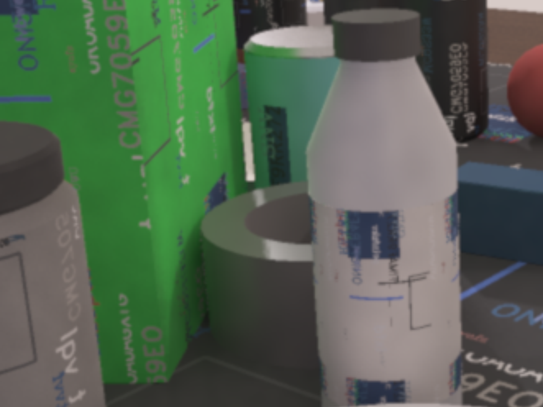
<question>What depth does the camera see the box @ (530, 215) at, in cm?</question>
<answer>56.5 cm</answer>
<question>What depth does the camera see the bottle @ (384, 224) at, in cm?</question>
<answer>38.7 cm</answer>
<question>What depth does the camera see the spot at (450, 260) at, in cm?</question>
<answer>40.3 cm</answer>
